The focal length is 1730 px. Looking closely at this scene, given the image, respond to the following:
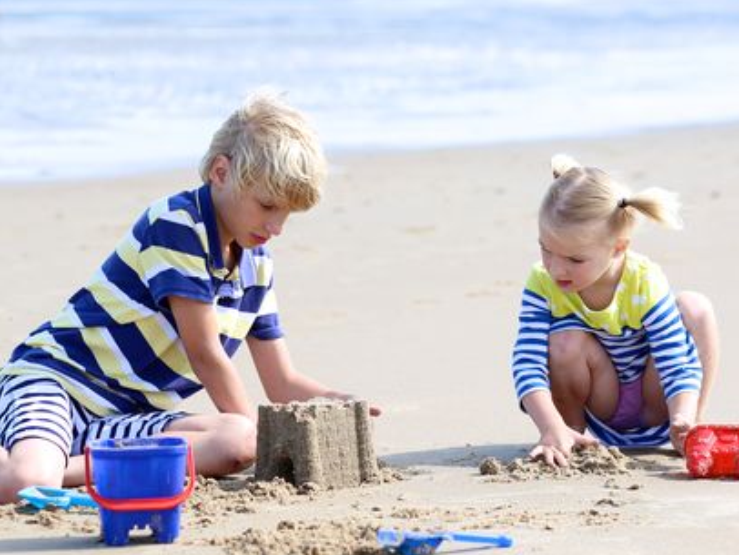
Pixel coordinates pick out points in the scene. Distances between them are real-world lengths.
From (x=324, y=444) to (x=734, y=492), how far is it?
1.02 meters

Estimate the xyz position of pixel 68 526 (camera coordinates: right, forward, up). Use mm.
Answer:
(-696, 3976, -576)

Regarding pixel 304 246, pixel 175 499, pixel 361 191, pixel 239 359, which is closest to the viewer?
pixel 175 499

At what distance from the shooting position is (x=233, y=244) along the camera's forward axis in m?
4.60

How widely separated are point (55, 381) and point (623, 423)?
5.28 ft

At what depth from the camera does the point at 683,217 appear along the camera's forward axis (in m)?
9.38

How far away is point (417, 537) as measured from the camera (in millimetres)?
3536

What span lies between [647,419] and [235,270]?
4.14ft

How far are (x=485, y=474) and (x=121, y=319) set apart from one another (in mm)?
1053

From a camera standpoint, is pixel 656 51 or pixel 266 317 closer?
pixel 266 317

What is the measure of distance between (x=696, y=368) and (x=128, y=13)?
3055cm

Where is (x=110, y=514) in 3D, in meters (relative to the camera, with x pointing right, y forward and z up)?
(-0.56, 3.72, -0.51)

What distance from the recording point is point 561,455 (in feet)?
15.0

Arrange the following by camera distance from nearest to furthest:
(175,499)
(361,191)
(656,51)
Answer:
1. (175,499)
2. (361,191)
3. (656,51)

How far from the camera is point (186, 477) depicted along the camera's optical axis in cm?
395

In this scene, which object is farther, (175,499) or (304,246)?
(304,246)

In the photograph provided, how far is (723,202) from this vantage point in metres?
9.85

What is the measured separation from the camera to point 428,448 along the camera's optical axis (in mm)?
4979

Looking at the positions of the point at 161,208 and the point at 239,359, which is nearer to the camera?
the point at 161,208

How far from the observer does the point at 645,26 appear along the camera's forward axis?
31.6 m

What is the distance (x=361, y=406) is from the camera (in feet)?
14.5

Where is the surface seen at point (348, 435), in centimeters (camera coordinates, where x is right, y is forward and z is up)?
(-5, 441, -40)

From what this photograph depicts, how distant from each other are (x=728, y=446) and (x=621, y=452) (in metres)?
0.50
